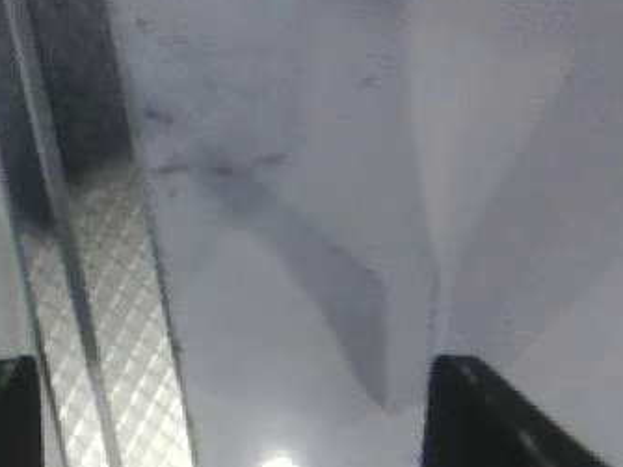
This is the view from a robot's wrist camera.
farther from camera: the spot at (521, 408) or the spot at (376, 354)? The spot at (376, 354)
What distance is the spot at (410, 43) from the camera at (centimetres)? 12.4 centimeters
How far does the spot at (566, 235) lie from the point of view of this shot (centimetres)? 14.2 centimeters
